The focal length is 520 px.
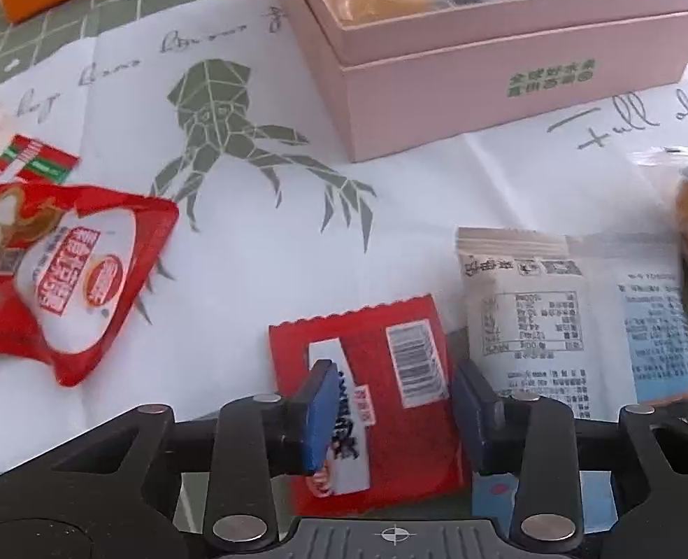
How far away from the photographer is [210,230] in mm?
218

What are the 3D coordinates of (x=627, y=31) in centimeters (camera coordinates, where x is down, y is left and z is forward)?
(-11.5, -13.0, 19.7)

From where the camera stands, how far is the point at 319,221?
0.214 meters

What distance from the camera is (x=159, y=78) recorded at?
0.282 m

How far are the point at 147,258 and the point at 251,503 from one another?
162mm

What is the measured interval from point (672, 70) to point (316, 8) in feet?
0.631

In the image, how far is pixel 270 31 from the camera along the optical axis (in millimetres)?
292

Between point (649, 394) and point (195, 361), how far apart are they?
0.510 ft

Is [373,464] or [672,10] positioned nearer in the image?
[373,464]

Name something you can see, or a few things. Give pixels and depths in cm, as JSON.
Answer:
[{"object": "blue-and-white snack bag", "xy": [574, 320], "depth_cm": 15.1}, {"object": "tablecloth", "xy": [280, 236], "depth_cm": 21.2}, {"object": "pink box", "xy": [525, 68], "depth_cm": 20.5}, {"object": "small red packet", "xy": [375, 397], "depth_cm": 14.6}]

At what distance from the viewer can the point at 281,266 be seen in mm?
205

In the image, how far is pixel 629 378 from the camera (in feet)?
0.457

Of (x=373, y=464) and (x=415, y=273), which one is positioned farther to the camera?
(x=415, y=273)

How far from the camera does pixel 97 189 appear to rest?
0.227m

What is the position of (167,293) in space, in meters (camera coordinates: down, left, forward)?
(0.006, 0.072, 0.205)

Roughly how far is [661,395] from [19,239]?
25.9cm

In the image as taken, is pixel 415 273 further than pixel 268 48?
No

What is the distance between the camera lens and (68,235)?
204 millimetres
